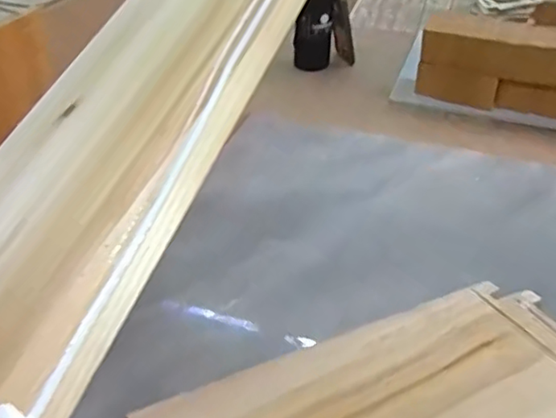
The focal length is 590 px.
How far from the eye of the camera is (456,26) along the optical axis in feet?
3.68

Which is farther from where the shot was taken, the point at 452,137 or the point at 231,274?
the point at 452,137

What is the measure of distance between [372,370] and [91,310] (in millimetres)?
477

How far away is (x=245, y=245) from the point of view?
85.1 centimetres

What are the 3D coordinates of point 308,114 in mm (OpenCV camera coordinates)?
(55, -183, 1133)

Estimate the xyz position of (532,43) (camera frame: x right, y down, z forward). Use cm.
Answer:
(43.0, -29.1, 106.1)

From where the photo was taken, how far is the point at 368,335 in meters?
0.69

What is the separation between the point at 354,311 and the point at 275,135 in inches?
15.23

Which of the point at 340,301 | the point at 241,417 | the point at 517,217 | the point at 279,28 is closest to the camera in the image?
the point at 279,28

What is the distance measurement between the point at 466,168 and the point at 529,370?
0.41 metres

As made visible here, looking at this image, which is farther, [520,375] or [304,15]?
[304,15]

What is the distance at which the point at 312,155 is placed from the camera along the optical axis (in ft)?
3.39

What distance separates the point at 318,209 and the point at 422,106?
37.3 cm

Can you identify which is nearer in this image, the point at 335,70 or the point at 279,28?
the point at 279,28

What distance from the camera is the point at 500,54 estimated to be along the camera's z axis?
1.08 metres

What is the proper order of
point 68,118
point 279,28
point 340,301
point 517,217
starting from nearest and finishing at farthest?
point 279,28
point 68,118
point 340,301
point 517,217

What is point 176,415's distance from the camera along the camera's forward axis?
0.62m

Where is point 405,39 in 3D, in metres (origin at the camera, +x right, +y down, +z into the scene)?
(0.296, -0.401, 1.401)

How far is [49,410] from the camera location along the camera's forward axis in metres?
0.20

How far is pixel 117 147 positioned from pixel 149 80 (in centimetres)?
4.9

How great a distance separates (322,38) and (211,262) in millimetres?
664

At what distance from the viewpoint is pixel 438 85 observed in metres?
1.17

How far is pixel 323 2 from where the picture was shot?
3.998ft
